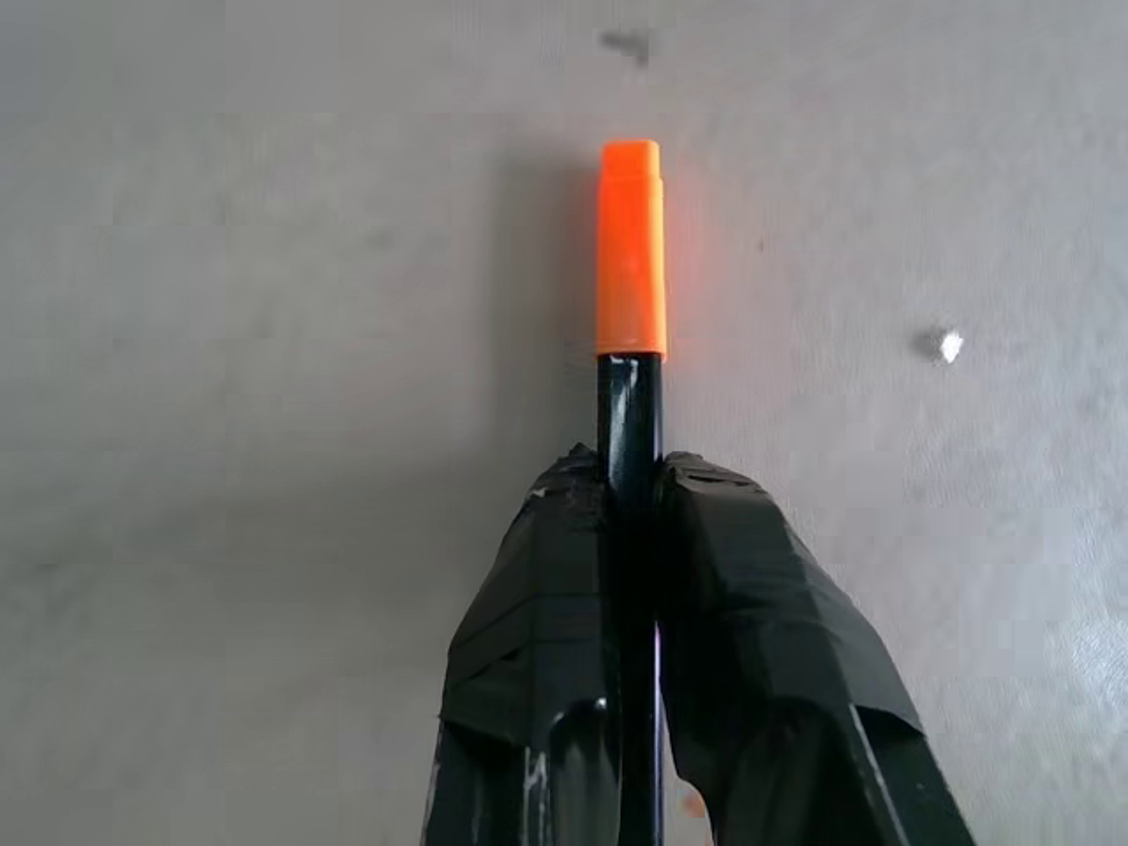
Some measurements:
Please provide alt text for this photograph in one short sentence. A two-fingered gripper holds a black marker with an orange cap above a plain grey surface.
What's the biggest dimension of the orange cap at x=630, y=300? 3.2 centimetres.
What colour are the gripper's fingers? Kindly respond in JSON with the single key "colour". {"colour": "black"}
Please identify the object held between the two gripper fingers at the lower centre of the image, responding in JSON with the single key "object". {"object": "marker"}
